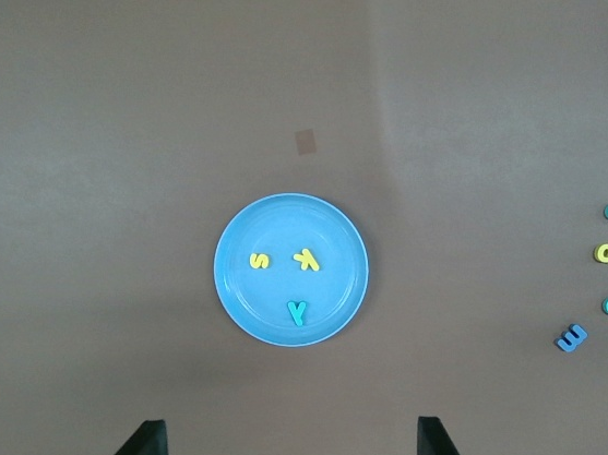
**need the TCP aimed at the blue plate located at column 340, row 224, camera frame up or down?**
Up

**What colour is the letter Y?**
The letter Y is teal.

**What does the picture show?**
A round blue plate with a few toy letters on it sits on a plain grey-brown surface, with more letters at the right edge and dark gripper tips at the bottom.

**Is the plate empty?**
No, it holds three letters.

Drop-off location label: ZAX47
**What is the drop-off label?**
The drop-off label is ZAX47.

